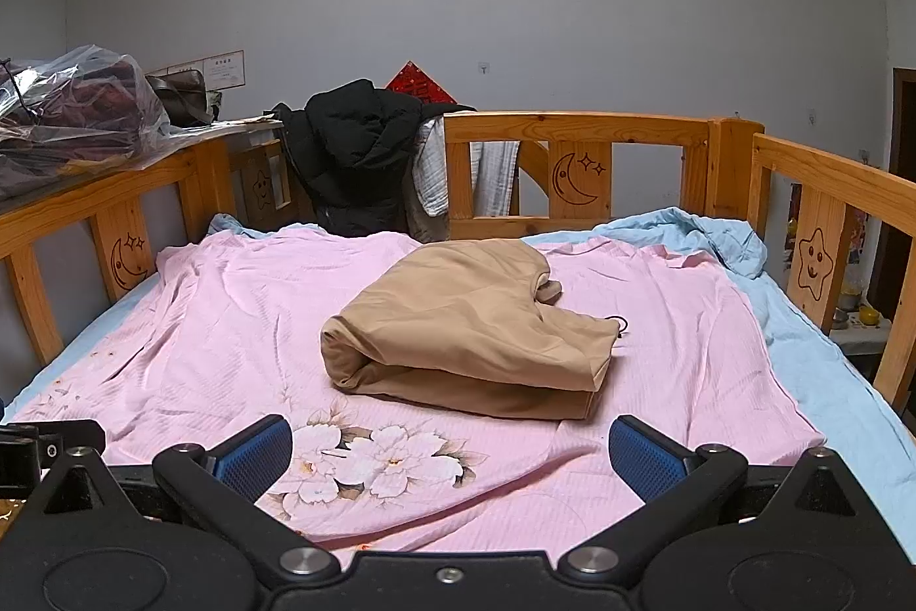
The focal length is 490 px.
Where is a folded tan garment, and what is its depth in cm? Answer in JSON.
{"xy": [471, 346], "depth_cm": 43.2}
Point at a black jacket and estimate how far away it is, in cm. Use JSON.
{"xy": [359, 156], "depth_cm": 112.3}
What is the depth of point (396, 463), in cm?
38.9
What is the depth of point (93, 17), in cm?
231.1
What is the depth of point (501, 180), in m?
1.28
